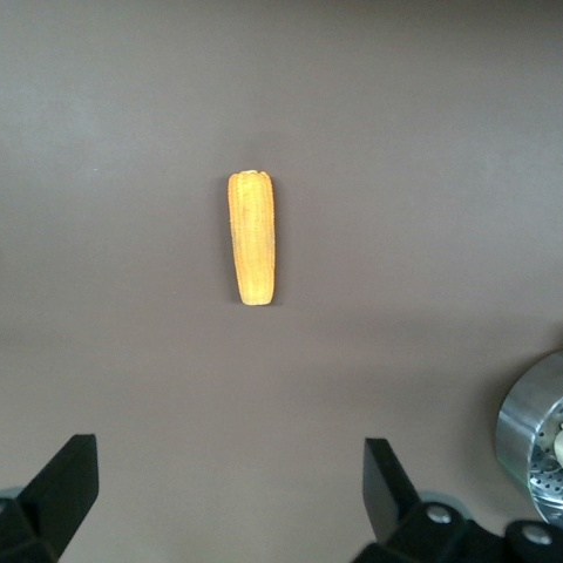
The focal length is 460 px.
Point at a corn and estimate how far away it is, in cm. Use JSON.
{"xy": [250, 188], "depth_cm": 49.7}
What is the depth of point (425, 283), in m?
0.56
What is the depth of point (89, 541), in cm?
62.1
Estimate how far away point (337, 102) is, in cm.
52.5
